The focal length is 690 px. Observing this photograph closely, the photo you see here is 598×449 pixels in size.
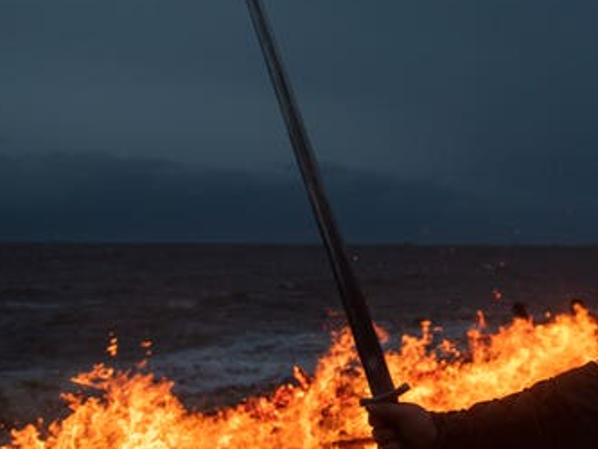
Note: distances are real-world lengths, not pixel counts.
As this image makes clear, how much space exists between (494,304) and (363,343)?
5963 centimetres

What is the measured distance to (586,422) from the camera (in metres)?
2.21

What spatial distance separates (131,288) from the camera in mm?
69112

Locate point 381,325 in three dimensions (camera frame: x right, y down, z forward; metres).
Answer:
(5.25, 6.48, 43.49)

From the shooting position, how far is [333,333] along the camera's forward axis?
38633mm

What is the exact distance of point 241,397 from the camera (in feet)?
71.4

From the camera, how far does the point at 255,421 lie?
10155 mm

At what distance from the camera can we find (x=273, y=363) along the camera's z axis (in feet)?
94.7

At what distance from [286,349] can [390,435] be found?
102 feet

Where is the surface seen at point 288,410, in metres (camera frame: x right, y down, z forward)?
(-0.15, 2.77, 10.29)

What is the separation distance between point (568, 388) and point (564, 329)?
547 inches

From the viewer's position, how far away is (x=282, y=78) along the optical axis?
298 centimetres

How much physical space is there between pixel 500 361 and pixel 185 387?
1386cm

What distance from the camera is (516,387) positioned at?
1166cm

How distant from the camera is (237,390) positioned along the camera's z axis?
915 inches

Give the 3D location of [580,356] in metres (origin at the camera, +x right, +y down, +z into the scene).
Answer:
(5.62, 2.64, 13.09)

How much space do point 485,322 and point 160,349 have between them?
2202 cm

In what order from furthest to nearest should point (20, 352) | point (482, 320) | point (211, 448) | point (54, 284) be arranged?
point (54, 284) > point (482, 320) > point (20, 352) > point (211, 448)

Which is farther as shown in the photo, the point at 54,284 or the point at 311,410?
the point at 54,284

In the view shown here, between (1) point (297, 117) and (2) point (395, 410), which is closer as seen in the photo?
(2) point (395, 410)

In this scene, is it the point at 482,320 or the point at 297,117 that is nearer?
the point at 297,117

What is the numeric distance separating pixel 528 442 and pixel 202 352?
1203 inches

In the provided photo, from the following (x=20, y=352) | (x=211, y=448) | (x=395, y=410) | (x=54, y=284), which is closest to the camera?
(x=395, y=410)
